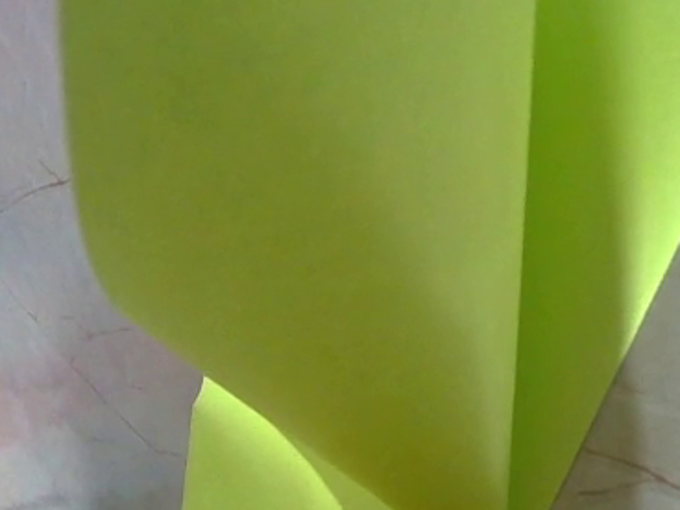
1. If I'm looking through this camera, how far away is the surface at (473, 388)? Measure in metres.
approx. 0.071 m
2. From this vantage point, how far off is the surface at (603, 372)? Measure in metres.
approx. 0.063 m
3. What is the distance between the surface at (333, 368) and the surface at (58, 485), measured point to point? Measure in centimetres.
approx. 12.1 cm
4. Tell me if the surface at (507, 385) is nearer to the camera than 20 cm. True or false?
true
